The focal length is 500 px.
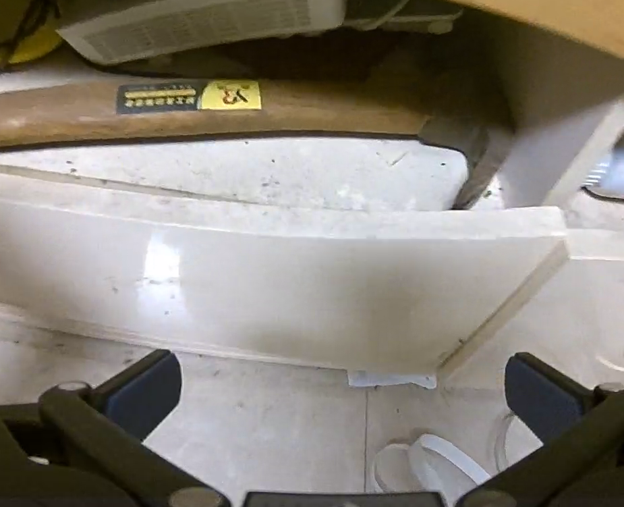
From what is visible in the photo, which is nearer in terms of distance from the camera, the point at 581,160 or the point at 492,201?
the point at 581,160

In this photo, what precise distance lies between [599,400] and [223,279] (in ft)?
0.602

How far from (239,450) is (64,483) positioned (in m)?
0.307

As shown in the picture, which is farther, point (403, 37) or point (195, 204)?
point (403, 37)

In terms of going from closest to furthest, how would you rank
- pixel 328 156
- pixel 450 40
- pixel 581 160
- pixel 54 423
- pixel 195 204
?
pixel 54 423 → pixel 581 160 → pixel 195 204 → pixel 328 156 → pixel 450 40

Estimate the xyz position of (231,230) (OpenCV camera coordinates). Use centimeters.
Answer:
(-3.4, -1.0, 21.0)

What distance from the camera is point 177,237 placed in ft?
0.707

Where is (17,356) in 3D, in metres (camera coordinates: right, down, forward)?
(-0.237, 0.084, 0.348)

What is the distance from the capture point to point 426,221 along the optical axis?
210 mm

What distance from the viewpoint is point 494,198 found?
241 millimetres

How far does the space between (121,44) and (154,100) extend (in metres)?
0.056

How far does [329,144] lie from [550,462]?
0.654 feet

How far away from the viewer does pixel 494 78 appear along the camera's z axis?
254 mm

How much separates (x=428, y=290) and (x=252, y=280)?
0.084 meters

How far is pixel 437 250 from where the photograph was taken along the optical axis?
211 mm

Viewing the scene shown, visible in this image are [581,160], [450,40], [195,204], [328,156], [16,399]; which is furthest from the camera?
[16,399]

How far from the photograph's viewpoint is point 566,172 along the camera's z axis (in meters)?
0.190

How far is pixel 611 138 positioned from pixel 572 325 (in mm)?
108

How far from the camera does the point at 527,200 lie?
219 mm

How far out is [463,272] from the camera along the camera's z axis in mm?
220

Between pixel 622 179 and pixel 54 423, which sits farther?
pixel 622 179

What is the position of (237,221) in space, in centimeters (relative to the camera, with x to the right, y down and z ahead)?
(-3.2, -1.4, 21.2)

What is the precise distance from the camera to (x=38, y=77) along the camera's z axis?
9.45 inches
